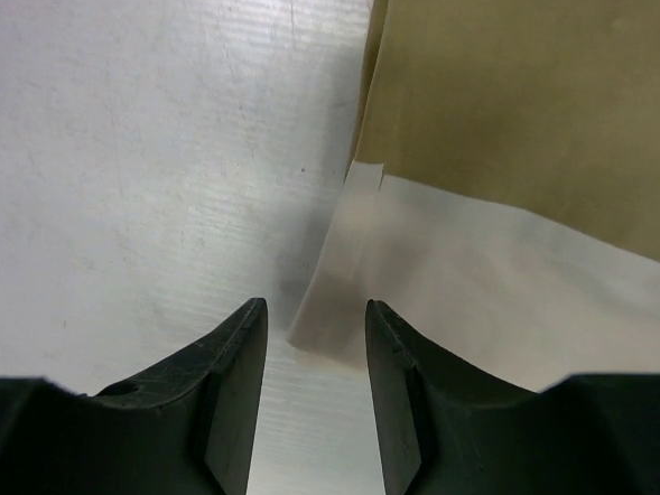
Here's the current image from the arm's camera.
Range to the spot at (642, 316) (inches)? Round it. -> about 6 inches
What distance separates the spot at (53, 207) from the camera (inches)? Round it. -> about 6 inches
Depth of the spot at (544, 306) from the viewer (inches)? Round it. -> about 6 inches
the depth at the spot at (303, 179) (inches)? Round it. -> about 6 inches
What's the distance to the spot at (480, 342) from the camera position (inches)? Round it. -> about 7 inches
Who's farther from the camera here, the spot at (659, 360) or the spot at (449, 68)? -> the spot at (659, 360)
